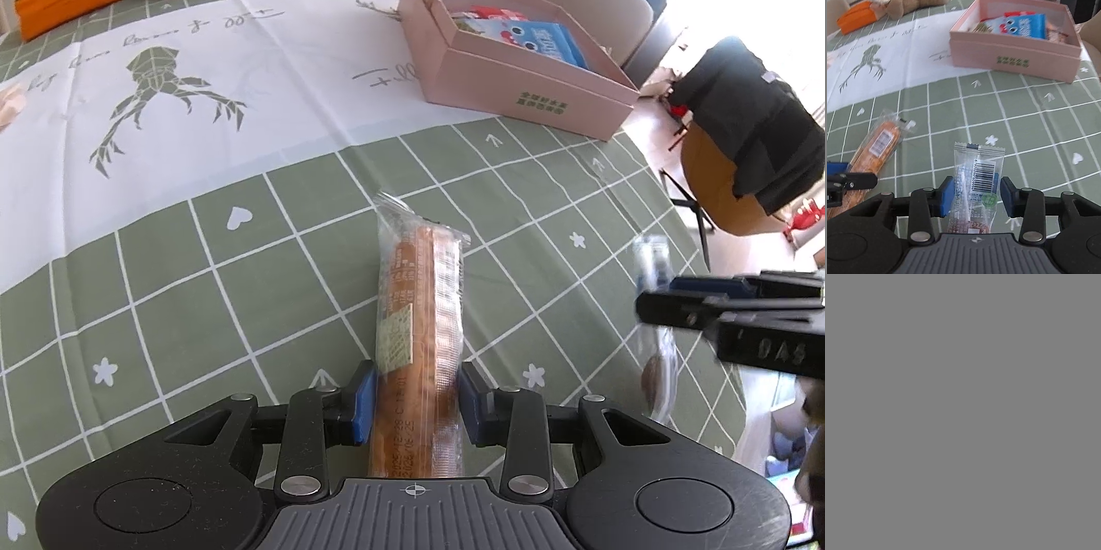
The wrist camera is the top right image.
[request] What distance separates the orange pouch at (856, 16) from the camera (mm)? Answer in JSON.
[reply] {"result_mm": 470}
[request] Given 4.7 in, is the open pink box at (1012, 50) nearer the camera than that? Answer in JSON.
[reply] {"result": false}
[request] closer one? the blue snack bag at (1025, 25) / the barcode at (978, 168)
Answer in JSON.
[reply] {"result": "barcode"}
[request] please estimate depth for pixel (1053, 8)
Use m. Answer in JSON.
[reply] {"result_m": 0.310}
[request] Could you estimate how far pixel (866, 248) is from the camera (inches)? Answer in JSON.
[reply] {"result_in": 1.9}
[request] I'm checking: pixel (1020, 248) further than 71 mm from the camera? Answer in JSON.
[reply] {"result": false}
